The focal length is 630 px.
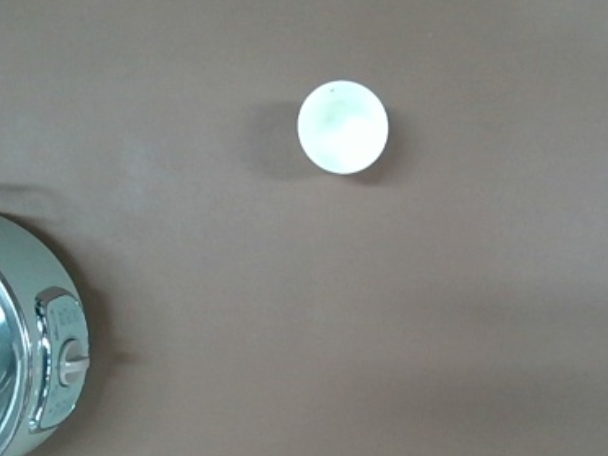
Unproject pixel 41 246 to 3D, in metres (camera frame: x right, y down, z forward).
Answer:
(-0.240, 0.018, 0.598)

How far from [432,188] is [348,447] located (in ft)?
0.892

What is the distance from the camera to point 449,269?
0.619 meters

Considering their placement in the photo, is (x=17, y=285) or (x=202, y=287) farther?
(x=202, y=287)

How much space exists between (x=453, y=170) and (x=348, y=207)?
11.1 cm

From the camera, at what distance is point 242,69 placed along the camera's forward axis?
63.1 cm

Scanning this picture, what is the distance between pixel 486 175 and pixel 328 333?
0.726ft

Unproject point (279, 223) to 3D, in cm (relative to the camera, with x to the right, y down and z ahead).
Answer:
(-2.3, -0.3, 62.5)

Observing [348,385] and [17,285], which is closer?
[17,285]

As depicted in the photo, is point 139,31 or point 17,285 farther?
point 139,31

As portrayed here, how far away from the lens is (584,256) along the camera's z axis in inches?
24.23

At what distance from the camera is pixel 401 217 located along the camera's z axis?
0.622 meters

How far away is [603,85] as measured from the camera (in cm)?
62.1

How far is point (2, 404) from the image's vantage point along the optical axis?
0.543 metres

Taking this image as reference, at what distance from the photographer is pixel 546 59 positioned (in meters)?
0.623

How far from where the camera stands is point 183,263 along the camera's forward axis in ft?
2.055

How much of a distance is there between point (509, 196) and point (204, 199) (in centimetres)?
30.0

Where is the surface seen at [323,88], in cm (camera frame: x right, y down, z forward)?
(1.8, -11.9, 55.8)

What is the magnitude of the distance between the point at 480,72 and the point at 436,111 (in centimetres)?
5.8

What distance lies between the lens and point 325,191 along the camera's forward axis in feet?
2.051

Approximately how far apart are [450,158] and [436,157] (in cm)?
1.5
